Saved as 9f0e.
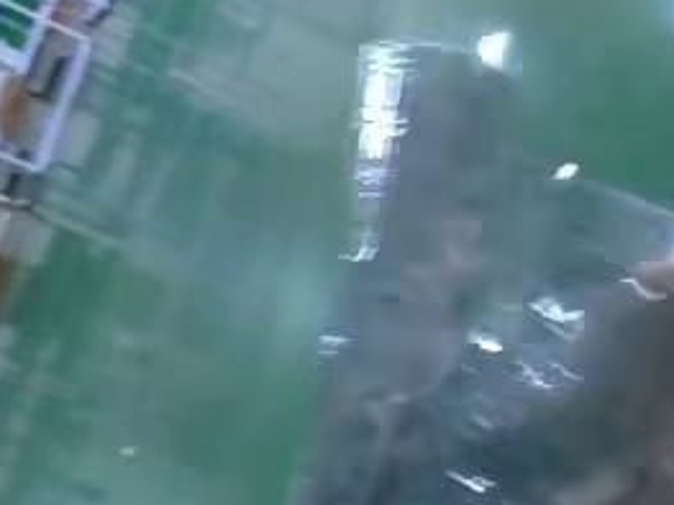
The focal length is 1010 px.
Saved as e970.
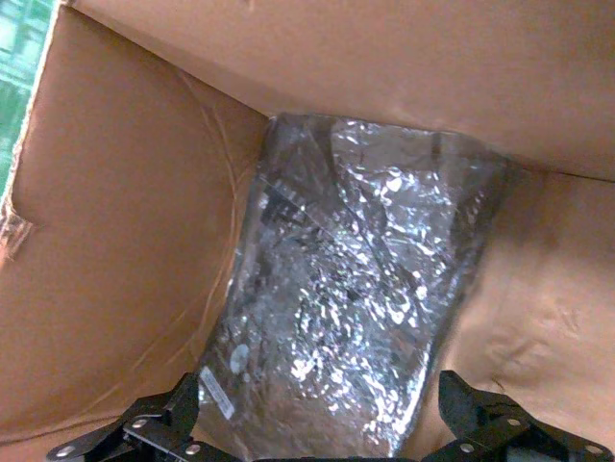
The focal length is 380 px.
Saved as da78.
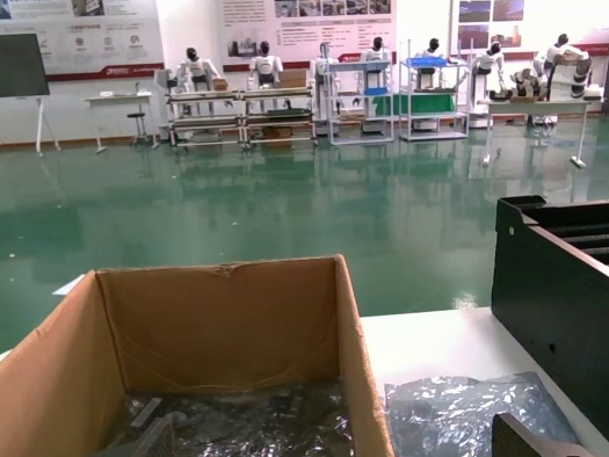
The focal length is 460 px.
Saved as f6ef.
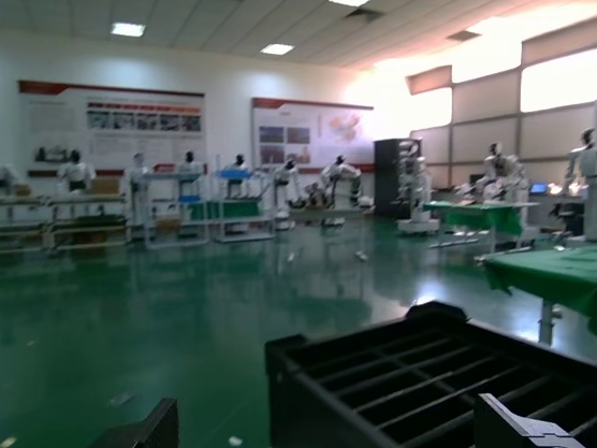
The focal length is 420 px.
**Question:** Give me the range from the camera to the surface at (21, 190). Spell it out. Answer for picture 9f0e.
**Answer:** twenty-two feet

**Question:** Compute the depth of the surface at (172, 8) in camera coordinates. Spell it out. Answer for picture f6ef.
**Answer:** nineteen feet

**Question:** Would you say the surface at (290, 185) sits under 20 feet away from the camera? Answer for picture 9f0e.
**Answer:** yes

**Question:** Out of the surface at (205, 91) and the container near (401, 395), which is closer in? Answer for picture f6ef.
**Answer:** the container near (401, 395)

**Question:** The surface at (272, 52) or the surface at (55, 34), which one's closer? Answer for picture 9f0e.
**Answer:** the surface at (272, 52)

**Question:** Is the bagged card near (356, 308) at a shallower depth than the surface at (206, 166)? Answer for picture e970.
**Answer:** yes

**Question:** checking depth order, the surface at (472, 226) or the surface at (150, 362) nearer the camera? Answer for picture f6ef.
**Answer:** the surface at (150, 362)

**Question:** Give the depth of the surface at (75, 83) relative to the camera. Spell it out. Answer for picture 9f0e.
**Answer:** twenty-one feet

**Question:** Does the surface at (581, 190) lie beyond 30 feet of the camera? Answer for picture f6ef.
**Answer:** no

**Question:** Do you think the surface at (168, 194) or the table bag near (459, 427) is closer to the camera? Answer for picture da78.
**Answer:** the table bag near (459, 427)

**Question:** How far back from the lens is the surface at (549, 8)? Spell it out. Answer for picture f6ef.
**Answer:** nineteen feet

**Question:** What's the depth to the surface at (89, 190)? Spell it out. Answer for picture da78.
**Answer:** sixteen feet

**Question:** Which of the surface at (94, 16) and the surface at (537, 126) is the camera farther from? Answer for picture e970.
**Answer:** the surface at (94, 16)

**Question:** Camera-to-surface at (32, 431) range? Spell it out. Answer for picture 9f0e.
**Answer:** fifteen feet

